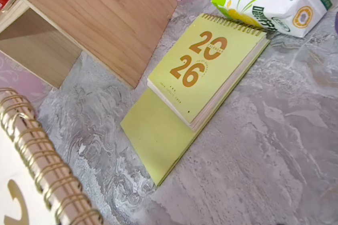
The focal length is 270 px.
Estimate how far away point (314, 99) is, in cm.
24.8
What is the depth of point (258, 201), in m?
0.23
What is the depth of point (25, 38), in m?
0.72
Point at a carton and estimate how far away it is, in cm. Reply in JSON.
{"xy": [274, 6], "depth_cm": 28.0}
